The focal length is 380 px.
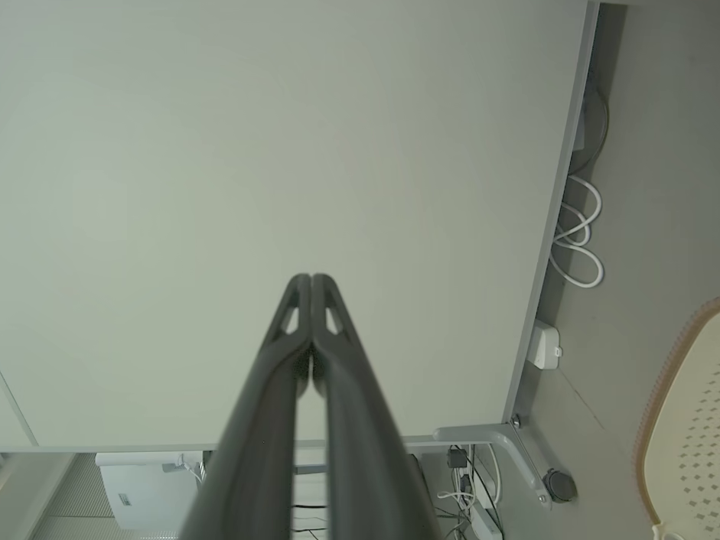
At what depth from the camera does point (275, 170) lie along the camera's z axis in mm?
618

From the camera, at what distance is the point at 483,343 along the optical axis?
2.746ft

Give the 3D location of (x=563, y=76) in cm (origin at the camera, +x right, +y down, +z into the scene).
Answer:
(32.0, -30.6, 61.5)

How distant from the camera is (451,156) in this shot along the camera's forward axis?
64.7 cm

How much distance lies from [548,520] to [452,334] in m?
0.523

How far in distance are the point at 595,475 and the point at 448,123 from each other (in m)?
0.710

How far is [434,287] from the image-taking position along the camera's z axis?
76.0 centimetres

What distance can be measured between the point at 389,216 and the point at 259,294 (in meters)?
0.291

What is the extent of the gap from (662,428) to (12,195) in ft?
3.245

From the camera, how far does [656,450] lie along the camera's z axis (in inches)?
17.18

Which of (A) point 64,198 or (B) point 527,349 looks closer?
(A) point 64,198

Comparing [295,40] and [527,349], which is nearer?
[295,40]

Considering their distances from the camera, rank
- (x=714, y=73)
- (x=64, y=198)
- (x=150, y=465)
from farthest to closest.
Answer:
(x=150, y=465), (x=64, y=198), (x=714, y=73)

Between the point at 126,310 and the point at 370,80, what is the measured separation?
0.625 metres

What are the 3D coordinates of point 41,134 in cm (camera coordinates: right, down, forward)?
(-51.9, -22.3, 53.9)

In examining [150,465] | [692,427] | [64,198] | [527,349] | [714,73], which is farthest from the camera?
[150,465]

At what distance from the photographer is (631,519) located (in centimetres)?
66.0

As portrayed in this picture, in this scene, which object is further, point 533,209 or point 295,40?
point 533,209

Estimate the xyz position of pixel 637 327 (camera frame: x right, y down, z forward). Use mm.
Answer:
(442, 92, 639)

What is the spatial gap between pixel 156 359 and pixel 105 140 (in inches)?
17.89

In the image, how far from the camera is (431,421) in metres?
0.932

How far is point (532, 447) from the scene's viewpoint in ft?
3.120

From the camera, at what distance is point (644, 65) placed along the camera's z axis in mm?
587
